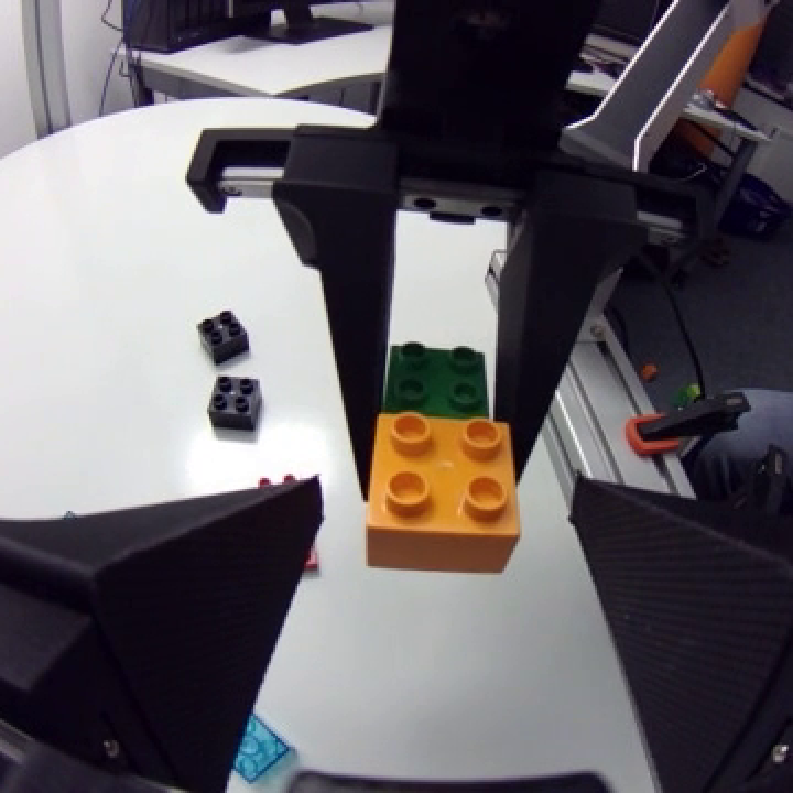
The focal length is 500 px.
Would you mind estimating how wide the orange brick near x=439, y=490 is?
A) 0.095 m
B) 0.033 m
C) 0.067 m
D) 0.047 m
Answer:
B) 0.033 m
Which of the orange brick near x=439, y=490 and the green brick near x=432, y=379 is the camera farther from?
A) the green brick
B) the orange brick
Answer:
A) the green brick
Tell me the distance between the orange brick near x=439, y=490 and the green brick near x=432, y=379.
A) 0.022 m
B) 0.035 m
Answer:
B) 0.035 m
